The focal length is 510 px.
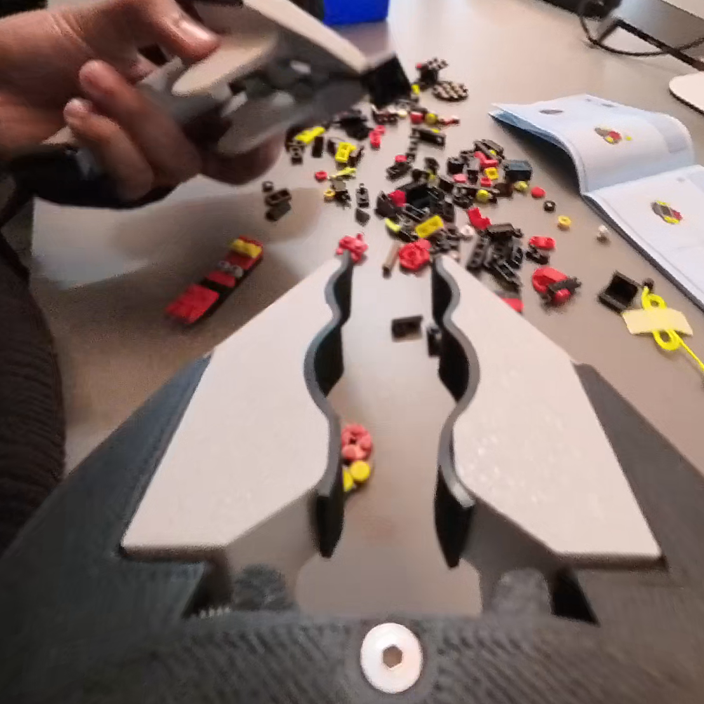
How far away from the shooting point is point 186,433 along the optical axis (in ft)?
0.272

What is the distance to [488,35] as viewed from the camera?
0.504 m

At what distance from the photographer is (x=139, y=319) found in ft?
0.906

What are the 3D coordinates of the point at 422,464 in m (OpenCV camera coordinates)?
(0.031, 0.046, 0.221)

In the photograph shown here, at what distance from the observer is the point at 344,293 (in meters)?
0.127

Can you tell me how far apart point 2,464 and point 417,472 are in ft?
0.496

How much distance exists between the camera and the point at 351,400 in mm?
241

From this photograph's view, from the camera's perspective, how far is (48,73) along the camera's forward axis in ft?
0.745

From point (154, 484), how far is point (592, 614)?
5.8 centimetres

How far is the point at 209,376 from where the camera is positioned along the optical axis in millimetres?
93

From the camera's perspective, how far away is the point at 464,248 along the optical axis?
303 millimetres

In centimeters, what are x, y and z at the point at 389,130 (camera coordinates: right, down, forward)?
(3.1, -17.7, 38.7)

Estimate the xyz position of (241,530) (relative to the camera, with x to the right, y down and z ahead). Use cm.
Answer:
(-1.4, 2.2, 6.9)

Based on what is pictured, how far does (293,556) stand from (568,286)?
9.52 inches

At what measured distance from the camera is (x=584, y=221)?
31.7 centimetres
